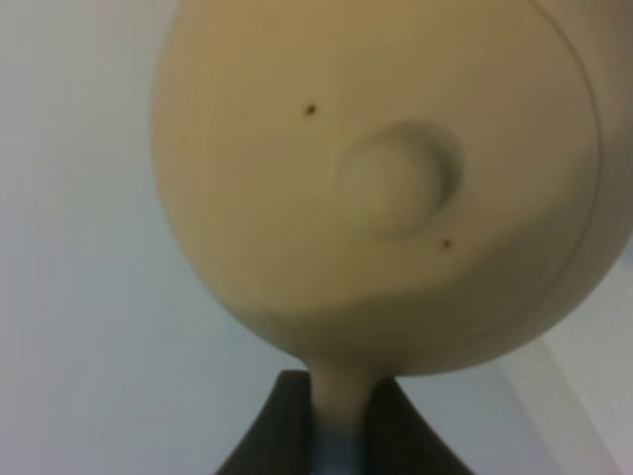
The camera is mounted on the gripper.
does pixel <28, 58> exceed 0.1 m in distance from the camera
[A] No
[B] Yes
[B]

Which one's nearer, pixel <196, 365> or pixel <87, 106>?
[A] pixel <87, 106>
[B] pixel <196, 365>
[A]

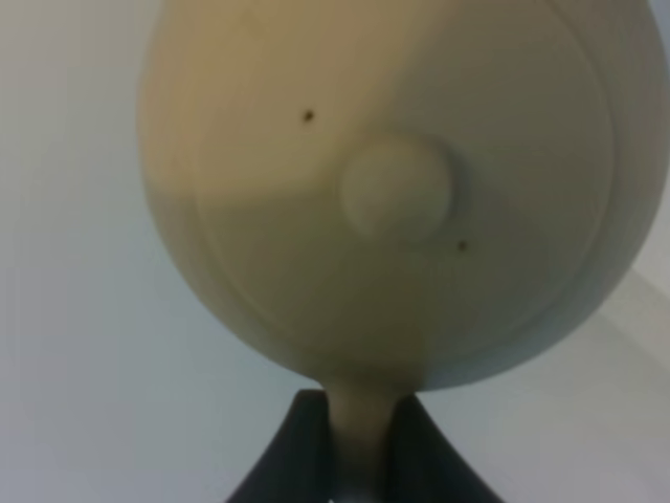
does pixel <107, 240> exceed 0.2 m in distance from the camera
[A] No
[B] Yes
[B]

